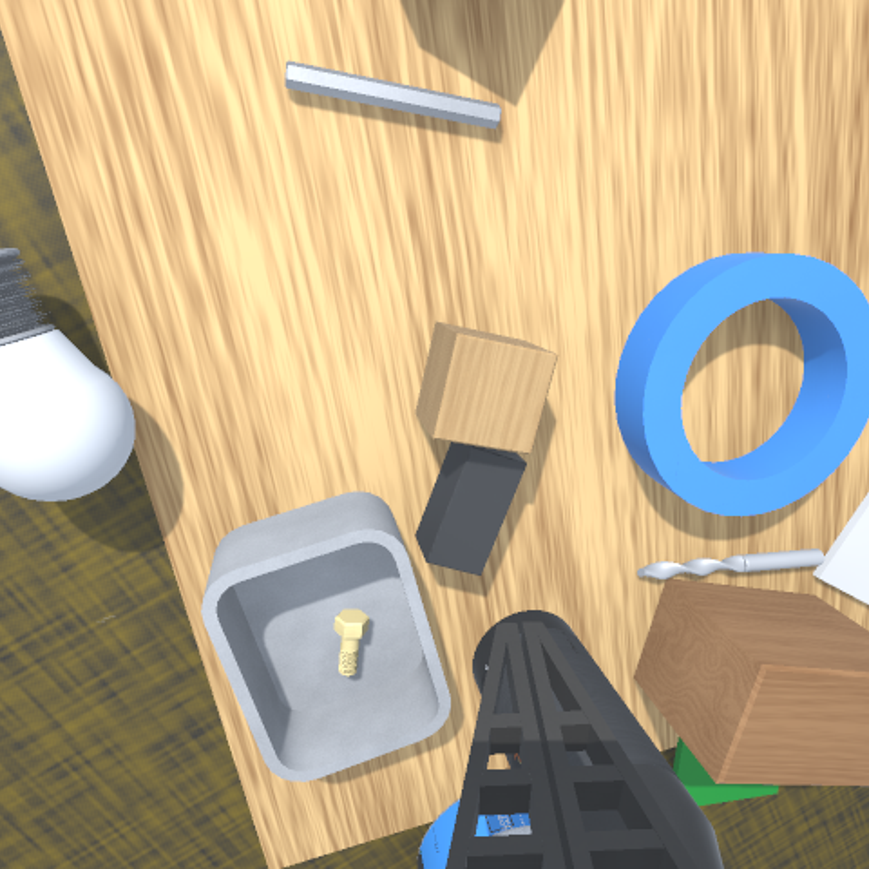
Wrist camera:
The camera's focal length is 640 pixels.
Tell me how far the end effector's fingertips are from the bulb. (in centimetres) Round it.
I estimate 16 centimeters.
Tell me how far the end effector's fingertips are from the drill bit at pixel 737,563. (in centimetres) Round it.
I estimate 22 centimeters.
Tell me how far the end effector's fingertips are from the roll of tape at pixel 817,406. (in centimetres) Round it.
I estimate 22 centimeters.
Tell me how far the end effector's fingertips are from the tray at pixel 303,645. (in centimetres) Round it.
I estimate 17 centimeters.
